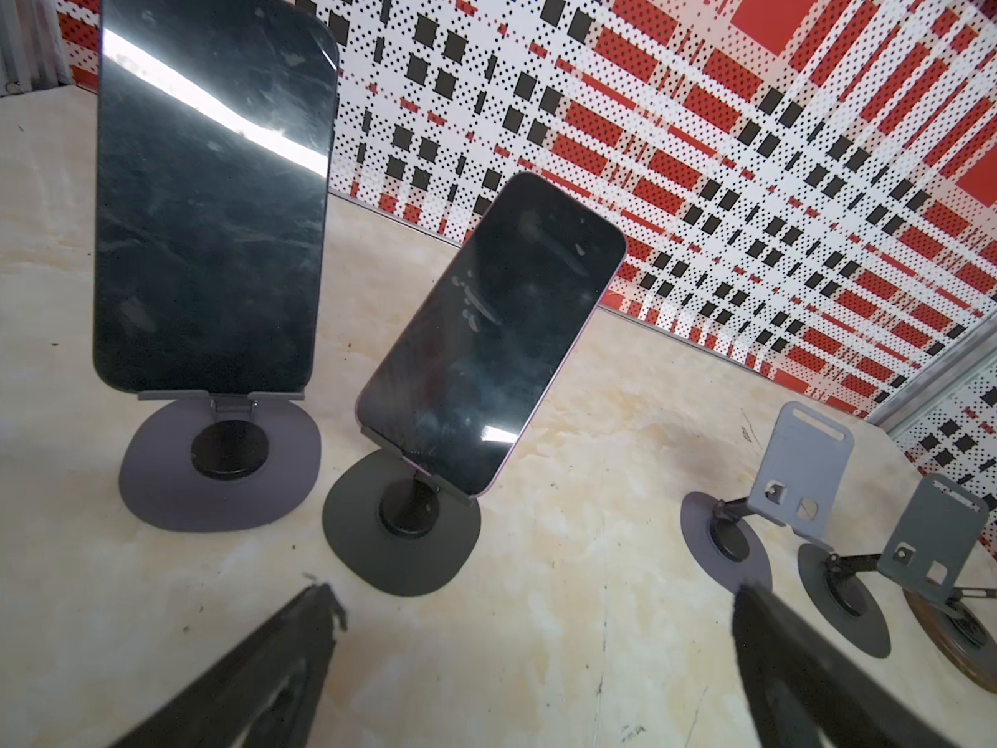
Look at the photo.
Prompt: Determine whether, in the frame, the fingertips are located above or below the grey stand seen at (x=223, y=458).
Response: below

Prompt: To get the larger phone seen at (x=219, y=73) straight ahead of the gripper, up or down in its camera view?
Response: up

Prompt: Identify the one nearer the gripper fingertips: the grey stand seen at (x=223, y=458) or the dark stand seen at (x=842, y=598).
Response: the grey stand

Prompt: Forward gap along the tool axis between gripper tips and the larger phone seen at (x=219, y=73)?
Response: 125 mm

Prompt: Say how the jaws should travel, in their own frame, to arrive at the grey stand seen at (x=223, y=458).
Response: 155 mm left, then 45 mm down, then 112 mm forward

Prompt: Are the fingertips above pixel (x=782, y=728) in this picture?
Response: yes

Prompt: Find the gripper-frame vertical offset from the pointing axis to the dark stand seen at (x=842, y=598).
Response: 221 mm down

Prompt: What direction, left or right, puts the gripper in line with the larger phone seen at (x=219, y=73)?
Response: left

